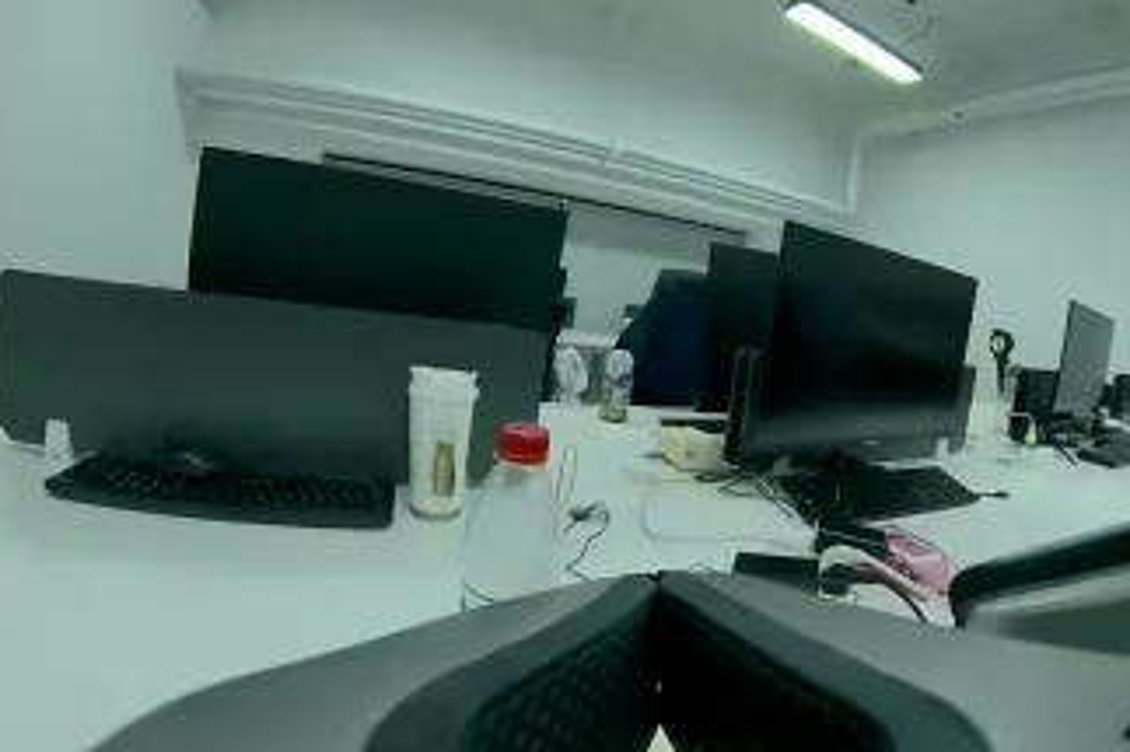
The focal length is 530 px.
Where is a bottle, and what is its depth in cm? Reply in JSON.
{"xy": [516, 515], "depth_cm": 29.9}
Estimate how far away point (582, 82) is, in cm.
335.4
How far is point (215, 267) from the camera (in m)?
0.665
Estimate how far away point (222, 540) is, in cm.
46.2
